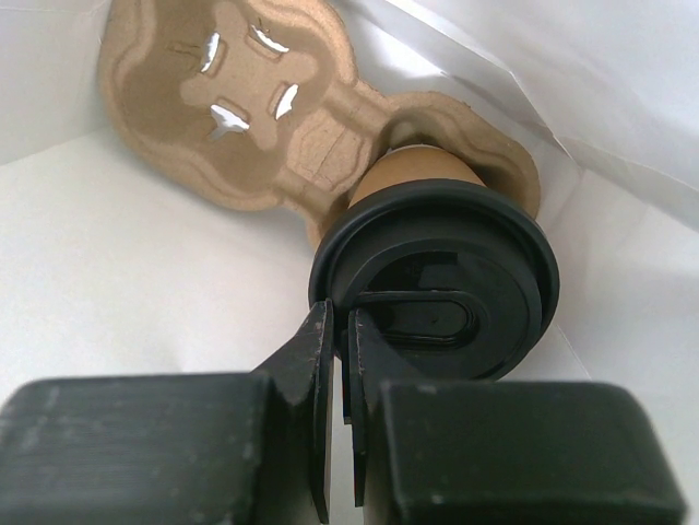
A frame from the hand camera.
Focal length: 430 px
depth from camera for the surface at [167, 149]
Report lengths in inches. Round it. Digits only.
10
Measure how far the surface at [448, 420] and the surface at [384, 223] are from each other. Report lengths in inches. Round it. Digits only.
4
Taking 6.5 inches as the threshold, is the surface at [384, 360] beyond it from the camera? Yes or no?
No
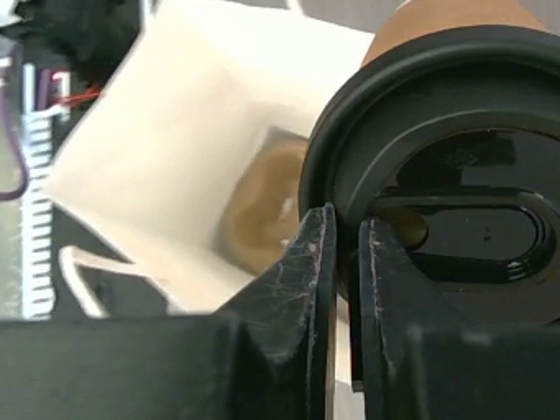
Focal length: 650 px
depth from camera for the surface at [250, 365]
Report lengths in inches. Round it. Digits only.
2
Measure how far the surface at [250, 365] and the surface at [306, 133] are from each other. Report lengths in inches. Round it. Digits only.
20
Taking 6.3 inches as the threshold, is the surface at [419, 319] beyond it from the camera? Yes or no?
No
